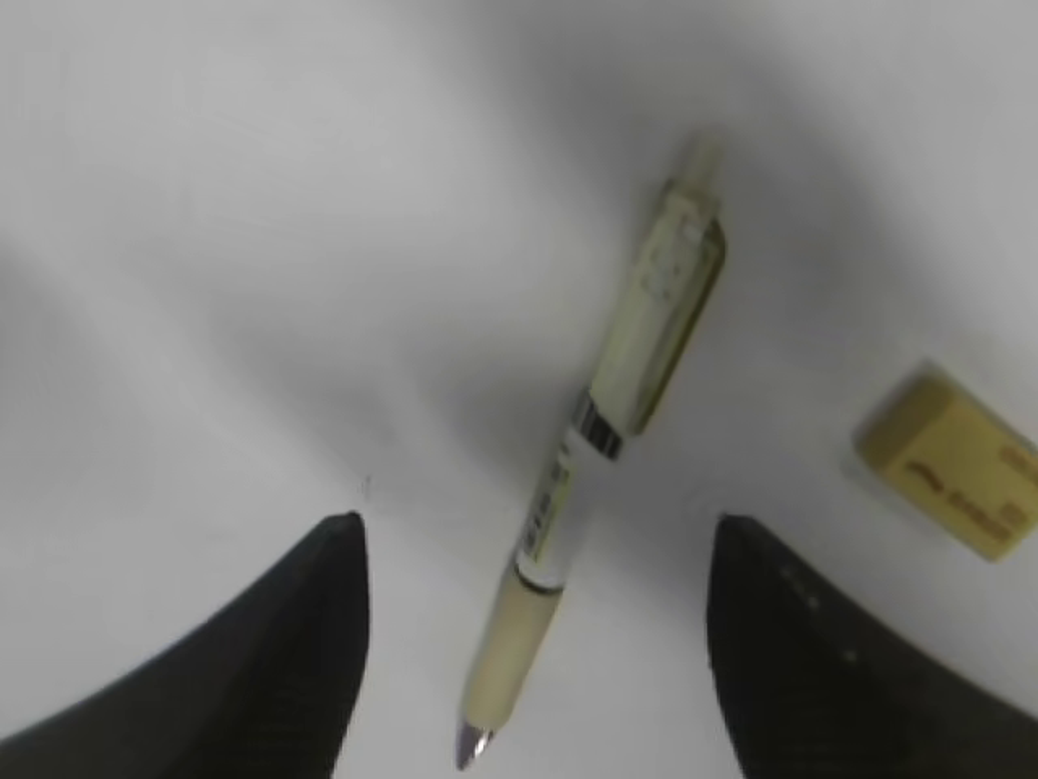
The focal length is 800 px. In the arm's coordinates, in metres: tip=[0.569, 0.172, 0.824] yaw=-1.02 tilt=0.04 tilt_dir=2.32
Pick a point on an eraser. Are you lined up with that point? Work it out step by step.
Eraser: at (952, 482)
Spot straight below the gripper: (543, 442)
Offset right in the picture ≈ 0.080 m
Offset up in the picture ≈ -0.002 m
Picture right, in the arm's axes = (cos(yaw), sin(yaw)) = (cos(-1.02), sin(-1.02)) = (0.523, -0.852)
Picture up, in the arm's axes = (-sin(yaw), cos(yaw)) = (0.852, 0.523)
Move = offset right × picture right + offset up × picture up = 0.080 × (0.523, -0.852) + (-0.002) × (0.852, 0.523) = (0.040, -0.069) m
Goal = tip + move = (0.569, 0.172) + (0.040, -0.069) = (0.609, 0.103) m
Distance to move = √(0.040² + (-0.069)²) = 0.080 m
Lined up (within 0.02 m)? 0.080 ≥ 0.02, so no
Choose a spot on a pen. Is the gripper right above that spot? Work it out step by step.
Pen: at (609, 432)
Spot straight below the gripper: (543, 442)
Offset right in the picture ≈ 0.013 m
Offset up in the picture ≈ 0.006 m
Picture right, in the arm's axes = (cos(yaw), sin(yaw)) = (cos(-1.02), sin(-1.02)) = (0.523, -0.852)
Picture up, in the arm's axes = (-sin(yaw), cos(yaw)) = (0.852, 0.523)
Move = offset right × picture right + offset up × picture up = 0.013 × (0.523, -0.852) + 0.006 × (0.852, 0.523) = (0.012, -0.008) m
Goal = tip + move = (0.569, 0.172) + (0.012, -0.008) = (0.581, 0.164) m
Distance to move = √(0.012² + (-0.008)²) = 0.014 m
Lined up (within 0.02 m)? 0.014 < 0.02, so yes
